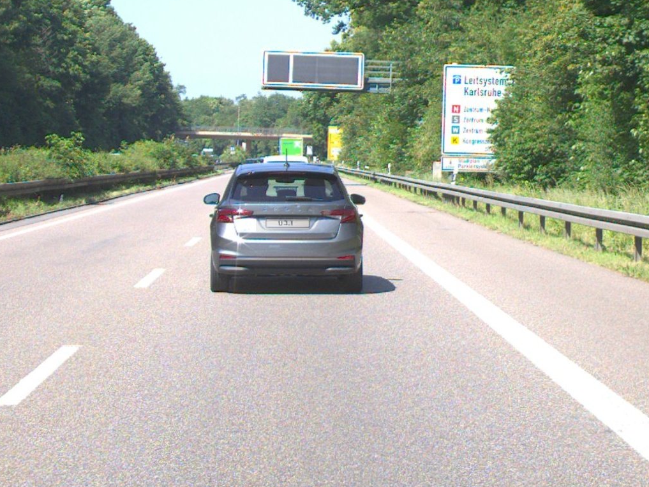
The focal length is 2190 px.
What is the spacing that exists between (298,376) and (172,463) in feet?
14.4

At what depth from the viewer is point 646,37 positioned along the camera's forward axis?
44986 mm

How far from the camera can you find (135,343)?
18.0 m

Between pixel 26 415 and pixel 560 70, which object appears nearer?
pixel 26 415

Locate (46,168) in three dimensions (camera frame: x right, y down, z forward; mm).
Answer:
(-7768, -2089, 61009)

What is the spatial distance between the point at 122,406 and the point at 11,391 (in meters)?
1.04

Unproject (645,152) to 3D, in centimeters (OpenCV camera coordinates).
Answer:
(704, -198, 4797)

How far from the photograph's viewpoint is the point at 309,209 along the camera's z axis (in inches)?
898

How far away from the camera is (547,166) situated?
61.3 m

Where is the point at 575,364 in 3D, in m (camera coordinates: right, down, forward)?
(1.89, 0.91, 16.49)

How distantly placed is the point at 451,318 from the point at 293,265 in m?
2.23

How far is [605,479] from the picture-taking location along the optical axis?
35.1 ft

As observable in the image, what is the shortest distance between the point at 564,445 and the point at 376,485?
1.82 metres

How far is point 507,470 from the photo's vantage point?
1091 cm

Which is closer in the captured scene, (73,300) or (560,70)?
(73,300)

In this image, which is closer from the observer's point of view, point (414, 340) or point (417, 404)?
point (417, 404)

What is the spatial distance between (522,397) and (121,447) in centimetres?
358

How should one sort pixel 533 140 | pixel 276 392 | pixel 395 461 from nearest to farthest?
pixel 395 461 → pixel 276 392 → pixel 533 140

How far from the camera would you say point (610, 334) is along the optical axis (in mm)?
19230

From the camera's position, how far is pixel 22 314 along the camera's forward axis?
21181 millimetres

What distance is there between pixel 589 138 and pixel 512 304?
35.4 meters

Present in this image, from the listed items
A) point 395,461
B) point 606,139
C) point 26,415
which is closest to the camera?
point 395,461

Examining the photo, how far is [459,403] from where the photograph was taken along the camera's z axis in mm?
13966
